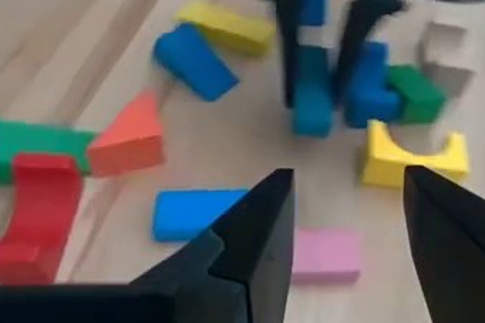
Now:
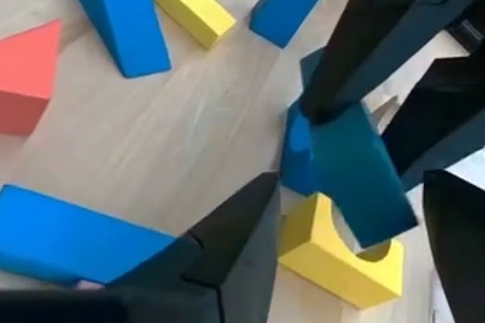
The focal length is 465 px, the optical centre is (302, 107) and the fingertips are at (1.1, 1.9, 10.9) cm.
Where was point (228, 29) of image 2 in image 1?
[269, 34]
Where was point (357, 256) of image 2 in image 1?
[421, 155]
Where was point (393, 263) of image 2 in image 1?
[457, 151]
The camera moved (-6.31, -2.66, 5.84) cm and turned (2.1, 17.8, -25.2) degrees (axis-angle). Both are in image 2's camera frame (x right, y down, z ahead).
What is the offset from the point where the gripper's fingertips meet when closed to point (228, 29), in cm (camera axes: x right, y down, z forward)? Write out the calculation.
Same point in image 1: (269, 34)
Lens distortion: small
Without the rotation = (269, 34) rotated by (-2.1, -17.8, 25.2) degrees = (155, 7)
Disparity in x = 155 - 228 = -73 px
Pixels from centre = 155 - 302 = -147 px
Depth = (focal length · move right - pixels from centre · move ahead) / disparity = (465 · (-6.31) - (-147) · 5.84) / (-73) = (-2934.15 - (-858.48)) / (-73) = -2075.67 / (-73) = 28.4 cm
Right of the camera = (x - centre x) · depth / focal length = (228 - 302) · 28.4 / 465 = -4.5 cm
Down from the camera = (y - centre y) · depth / focal length = (29 - 107) · 28.4 / 465 = -4.8 cm
Offset = (right, down, depth) - fingertips = (-4.5, -4.8, 28.4) - (1.1, 1.9, 10.9) = (-5.6, -6.7, 17.5) cm
Between the fingers? no
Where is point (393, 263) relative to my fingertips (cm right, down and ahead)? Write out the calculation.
Same point in image 1: (457, 151)
Lens distortion: small
Without the rotation = (457, 151) rotated by (-2.1, -17.8, 25.2) degrees = (277, 194)
Disparity in x = 277 - 393 = -116 px
Pixels from centre = 277 - 302 = -25 px
Depth = (focal length · move right - pixels from centre · move ahead) / disparity = (465 · (-6.31) - (-25) · 5.84) / (-116) = (-2934.15 - (-146)) / (-116) = -2788.15 / (-116) = 24.0 cm
Right of the camera = (x - centre x) · depth / focal length = (393 - 302) · 24.0 / 465 = 4.7 cm
Down from the camera = (y - centre y) · depth / focal length = (263 - 107) · 24.0 / 465 = 8.1 cm
Offset = (right, down, depth) - fingertips = (4.7, 8.1, 24.0) - (1.1, 1.9, 10.9) = (3.6, 6.2, 13.1) cm
Between the fingers? no
